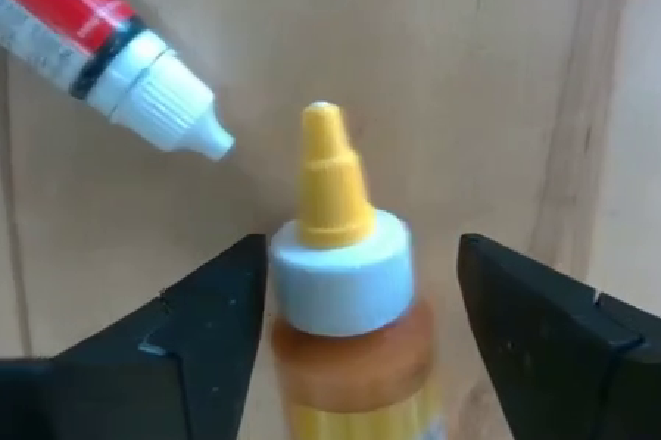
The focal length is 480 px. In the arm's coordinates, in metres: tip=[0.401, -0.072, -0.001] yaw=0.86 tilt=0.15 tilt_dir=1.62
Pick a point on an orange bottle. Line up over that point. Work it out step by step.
Orange bottle: pixel (354, 325)
Spot straight below the gripper: (373, 261)
Error right in the image ≈ -0.009 m
Error up in the image ≈ -0.002 m
Image right, in the arm's axes = (cos(yaw), sin(yaw)) = (cos(0.86), sin(0.86)) = (0.652, 0.758)
Image up, in the arm's axes = (-sin(yaw), cos(yaw)) = (-0.758, 0.652)
Move = error right * image right + error up * image up = -0.009 * (0.652, 0.758) + (-0.002) * (-0.758, 0.652) = (-0.004, -0.008) m
Target = tip + move = (0.401, -0.072) + (-0.004, -0.008) = (0.397, -0.080) m
Length of the move = sqrt((-0.004)^2 + (-0.008)^2) = 0.009 m
Already lined up (within 0.02 m)? 0.009 < 0.02, so yes
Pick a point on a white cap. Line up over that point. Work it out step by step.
White cap: pixel (147, 94)
Spot straight below the gripper: (373, 261)
Error right in the image ≈ -0.044 m
Error up in the image ≈ 0.039 m
Image right, in the arm's axes = (cos(yaw), sin(yaw)) = (cos(0.86), sin(0.86)) = (0.652, 0.758)
Image up, in the arm's axes = (-sin(yaw), cos(yaw)) = (-0.758, 0.652)
Move = error right * image right + error up * image up = -0.044 * (0.652, 0.758) + 0.039 * (-0.758, 0.652) = (-0.058, -0.008) m
Target = tip + move = (0.401, -0.072) + (-0.058, -0.008) = (0.343, -0.080) m
Length of the move = sqrt((-0.058)^2 + (-0.008)^2) = 0.059 m
Already lined up (within 0.02 m)? 0.059 >= 0.02, so no
